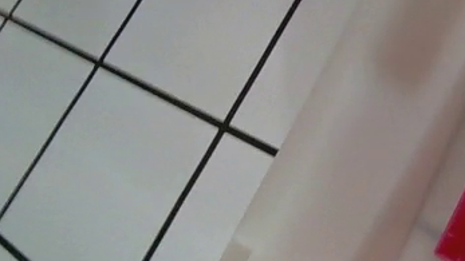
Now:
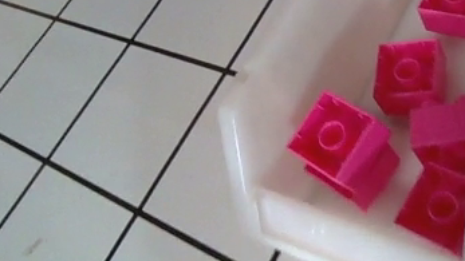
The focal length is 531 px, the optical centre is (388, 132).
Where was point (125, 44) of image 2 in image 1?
[92, 66]
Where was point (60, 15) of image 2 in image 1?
[14, 12]
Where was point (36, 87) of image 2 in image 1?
out of view
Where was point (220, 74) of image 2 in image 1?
[214, 132]
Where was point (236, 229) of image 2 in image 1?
out of view
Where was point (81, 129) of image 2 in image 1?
[34, 188]
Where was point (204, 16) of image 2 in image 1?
[195, 35]
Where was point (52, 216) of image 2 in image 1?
out of view
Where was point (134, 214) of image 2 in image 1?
out of view
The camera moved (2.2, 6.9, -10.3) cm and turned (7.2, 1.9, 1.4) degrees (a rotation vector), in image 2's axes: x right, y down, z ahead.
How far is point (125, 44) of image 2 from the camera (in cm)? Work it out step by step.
In image 1: (92, 66)
Lens distortion: small
Corrected for the turn = (92, 66) rotated by (-7.2, -1.9, -1.4) degrees = (70, 140)
Parallax in y = 140 - 44 = 96 px
Pixels from centre = 140 - 132 = 8 px
Depth = (focal length · move down - pixels from centre · move ahead) / parallax = (531 · 6.9 - 8 · (-10.3)) / 96 = (3663.9 - (-82.4)) / 96 = 3746.3 / 96 = 39.0 cm
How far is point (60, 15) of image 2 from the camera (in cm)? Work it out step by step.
In image 1: (14, 12)
Lens distortion: too large to triangulate
Depth ≈ 42.9 cm
